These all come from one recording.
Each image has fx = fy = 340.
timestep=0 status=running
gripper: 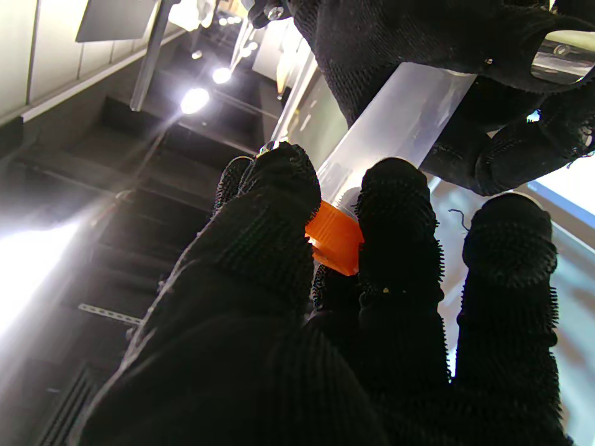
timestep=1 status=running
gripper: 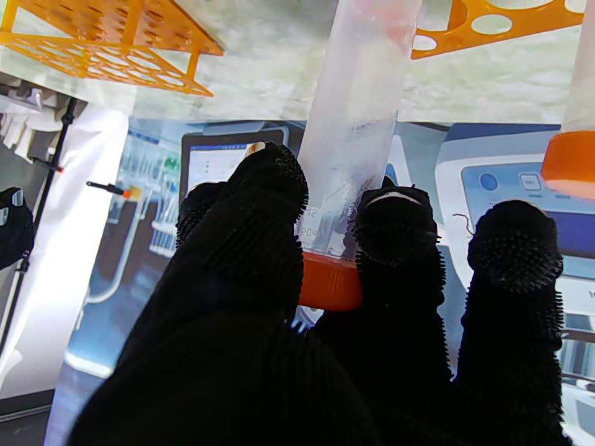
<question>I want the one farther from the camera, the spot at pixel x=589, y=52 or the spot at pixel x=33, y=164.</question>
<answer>The spot at pixel x=33, y=164.</answer>
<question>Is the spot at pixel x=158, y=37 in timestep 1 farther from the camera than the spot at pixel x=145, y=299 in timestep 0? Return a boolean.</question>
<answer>False</answer>
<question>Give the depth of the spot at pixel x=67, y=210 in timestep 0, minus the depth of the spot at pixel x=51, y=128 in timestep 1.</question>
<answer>2.03 m.</answer>
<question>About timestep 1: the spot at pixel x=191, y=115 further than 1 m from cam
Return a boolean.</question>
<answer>False</answer>
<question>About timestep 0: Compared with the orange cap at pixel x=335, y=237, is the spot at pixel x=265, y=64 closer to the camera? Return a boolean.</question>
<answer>False</answer>
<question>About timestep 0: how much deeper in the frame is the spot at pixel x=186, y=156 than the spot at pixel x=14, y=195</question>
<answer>About 1.66 m.</answer>
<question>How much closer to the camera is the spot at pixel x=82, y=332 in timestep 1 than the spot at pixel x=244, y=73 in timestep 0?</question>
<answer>4.22 m.</answer>
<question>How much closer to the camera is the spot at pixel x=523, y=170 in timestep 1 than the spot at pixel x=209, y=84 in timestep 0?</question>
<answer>4.77 m.</answer>
